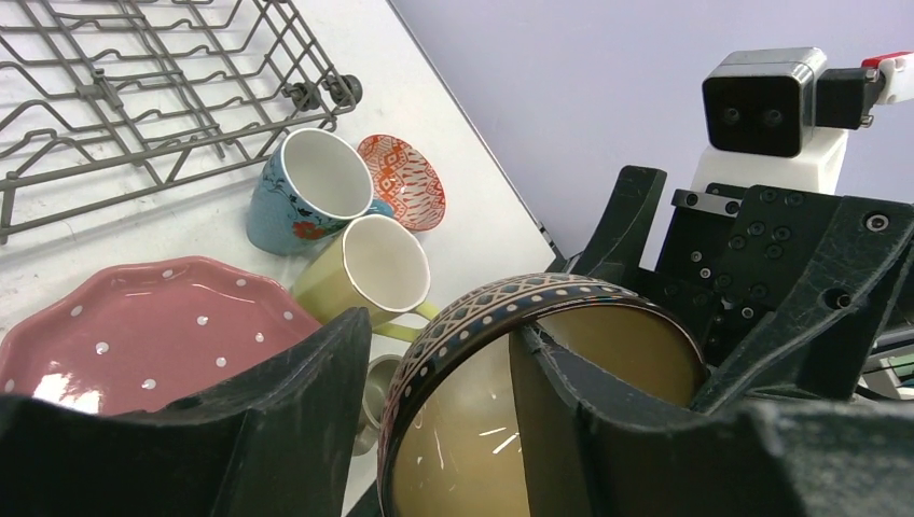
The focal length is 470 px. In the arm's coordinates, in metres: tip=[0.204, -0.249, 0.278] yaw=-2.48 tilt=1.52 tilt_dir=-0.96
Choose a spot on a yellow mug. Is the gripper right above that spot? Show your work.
Yellow mug: at (367, 274)
Going straight down, the gripper lands at: (438, 316)
Error right in the picture: about 0.077 m (as if seen from straight overhead; perspective puts the point's pixel left of the landing spot)
Error up in the picture: about 0.141 m
Picture right, in the arm's axes = (cos(yaw), sin(yaw)) = (cos(-2.48), sin(-2.48)) = (-0.789, -0.614)
Picture up, in the arm's axes = (-sin(yaw), cos(yaw)) = (0.614, -0.789)
Move = error right * picture right + error up * picture up = 0.077 * (-0.789, -0.614) + 0.141 * (0.614, -0.789) = (0.026, -0.159) m
Target = tip + move = (0.204, -0.249) + (0.026, -0.159) = (0.230, -0.408) m
Distance to move = sqrt(0.026^2 + (-0.159)^2) = 0.161 m
Lined up (within 0.02 m)? 0.161 >= 0.02, so no
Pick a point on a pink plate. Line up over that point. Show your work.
Pink plate: at (169, 323)
Going straight down, the gripper lands at: (438, 316)
Error right in the picture: about -0.041 m
Error up in the picture: about 0.065 m
Picture right, in the arm's axes = (cos(yaw), sin(yaw)) = (cos(-2.48), sin(-2.48)) = (-0.789, -0.614)
Picture up, in the arm's axes = (-sin(yaw), cos(yaw)) = (0.614, -0.789)
Move = error right * picture right + error up * picture up = -0.041 * (-0.789, -0.614) + 0.065 * (0.614, -0.789) = (0.072, -0.026) m
Target = tip + move = (0.204, -0.249) + (0.072, -0.026) = (0.276, -0.275) m
Distance to move = sqrt(0.072^2 + (-0.026)^2) = 0.077 m
Lined up before moving (within 0.02 m)? 0.077 >= 0.02, so no
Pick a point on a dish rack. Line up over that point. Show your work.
Dish rack: at (156, 88)
Going straight down, the gripper lands at: (438, 316)
Error right in the picture: about -0.115 m
Error up in the picture: about 0.285 m
Picture right, in the arm's axes = (cos(yaw), sin(yaw)) = (cos(-2.48), sin(-2.48)) = (-0.789, -0.614)
Picture up, in the arm's axes = (-sin(yaw), cos(yaw)) = (0.614, -0.789)
Move = error right * picture right + error up * picture up = -0.115 * (-0.789, -0.614) + 0.285 * (0.614, -0.789) = (0.266, -0.154) m
Target = tip + move = (0.204, -0.249) + (0.266, -0.154) = (0.470, -0.403) m
Distance to move = sqrt(0.266^2 + (-0.154)^2) = 0.307 m
Lined up before moving (within 0.02 m)? 0.307 >= 0.02, so no
